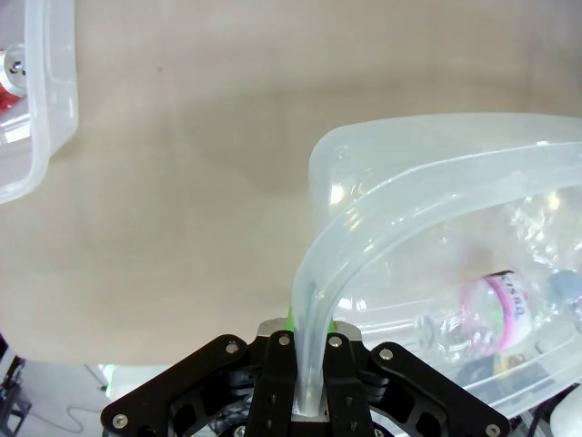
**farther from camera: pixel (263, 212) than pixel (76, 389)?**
Nope.

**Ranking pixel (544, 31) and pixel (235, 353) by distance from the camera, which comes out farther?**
pixel (544, 31)

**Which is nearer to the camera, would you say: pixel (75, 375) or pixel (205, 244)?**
pixel (205, 244)

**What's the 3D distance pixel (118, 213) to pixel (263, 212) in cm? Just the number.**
14.0

